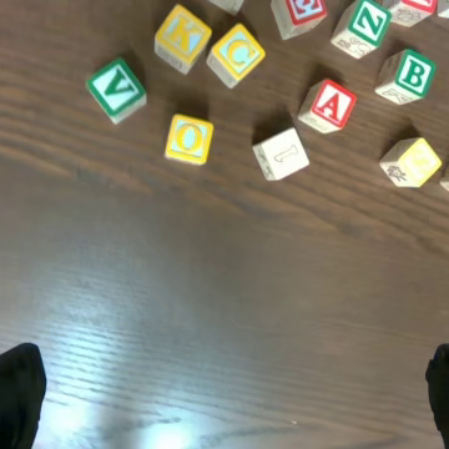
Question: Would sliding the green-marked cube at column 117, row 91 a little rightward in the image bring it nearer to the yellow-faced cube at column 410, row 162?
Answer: yes

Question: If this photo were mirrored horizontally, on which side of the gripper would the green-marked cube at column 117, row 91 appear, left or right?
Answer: right

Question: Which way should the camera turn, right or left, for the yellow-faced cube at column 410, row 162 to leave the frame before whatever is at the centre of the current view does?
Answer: left

